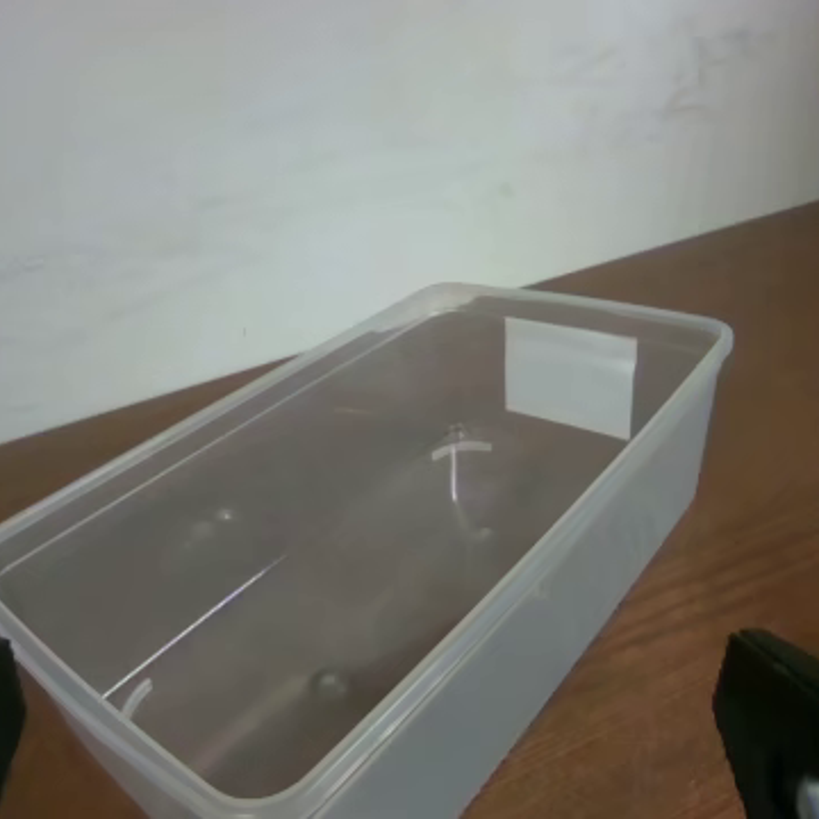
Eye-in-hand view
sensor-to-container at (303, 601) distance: 0.375 metres
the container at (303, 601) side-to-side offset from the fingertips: 0.035 metres to the left
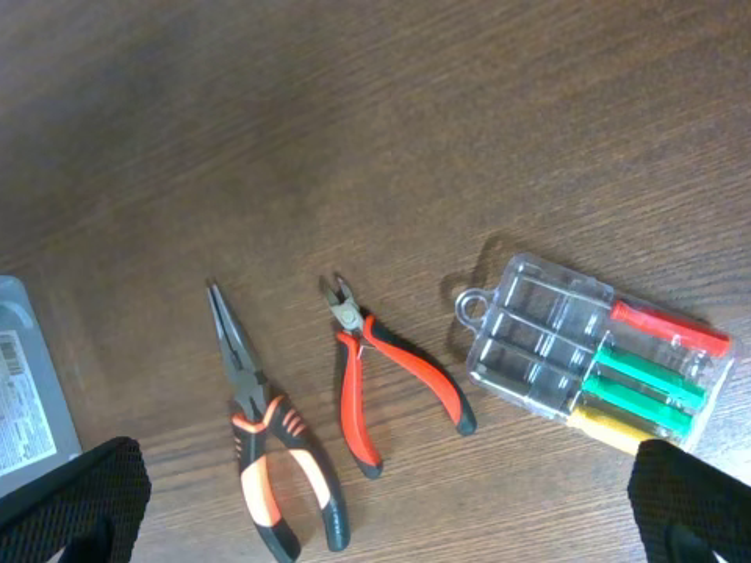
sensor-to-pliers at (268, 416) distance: 0.286 metres
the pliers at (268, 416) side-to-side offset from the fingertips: 0.068 metres to the left
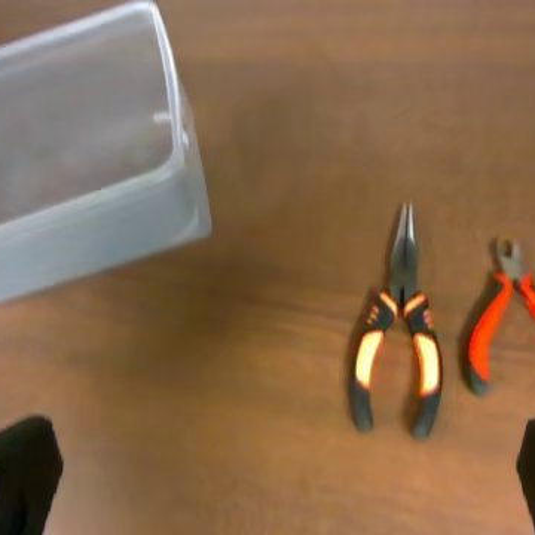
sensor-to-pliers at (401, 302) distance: 0.327 metres
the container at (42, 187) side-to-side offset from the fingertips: 0.235 metres to the left
